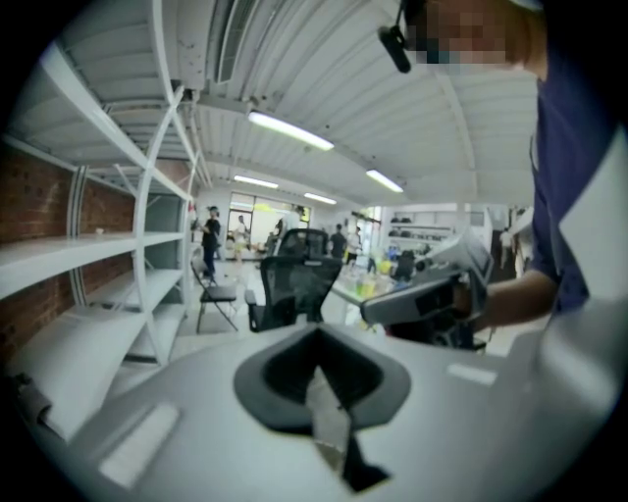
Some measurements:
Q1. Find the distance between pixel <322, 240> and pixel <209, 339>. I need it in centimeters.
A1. 146.5 centimeters

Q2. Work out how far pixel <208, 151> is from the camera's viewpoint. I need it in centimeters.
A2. 252.9 centimeters

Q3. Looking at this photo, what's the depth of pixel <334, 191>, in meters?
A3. 4.338 meters

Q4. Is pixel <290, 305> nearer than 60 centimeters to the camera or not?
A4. No

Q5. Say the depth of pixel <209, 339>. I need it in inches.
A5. 45.3 inches

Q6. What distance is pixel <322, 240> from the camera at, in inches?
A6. 35.0 inches

